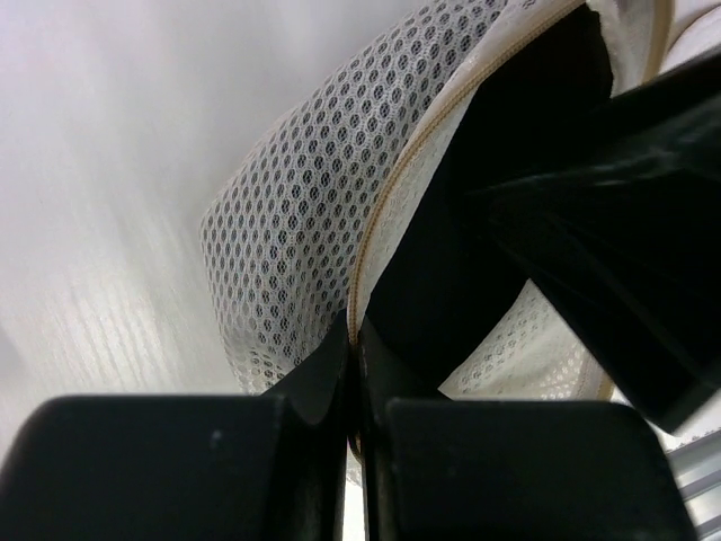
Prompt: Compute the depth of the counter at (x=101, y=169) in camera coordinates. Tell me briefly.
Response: Approximately 164 mm.

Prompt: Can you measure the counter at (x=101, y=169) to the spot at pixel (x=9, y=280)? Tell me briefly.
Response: Close to 54 mm.

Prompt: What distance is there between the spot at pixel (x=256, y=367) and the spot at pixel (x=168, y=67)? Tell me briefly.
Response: About 116 mm.

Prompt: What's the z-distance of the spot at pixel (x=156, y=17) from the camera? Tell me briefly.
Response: It's about 160 mm away.

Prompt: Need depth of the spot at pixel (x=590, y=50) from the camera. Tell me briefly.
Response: It's 161 mm away.

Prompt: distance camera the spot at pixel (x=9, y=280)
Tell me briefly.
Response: Around 163 mm.

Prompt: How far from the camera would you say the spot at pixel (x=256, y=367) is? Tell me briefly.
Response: Its depth is about 153 mm.

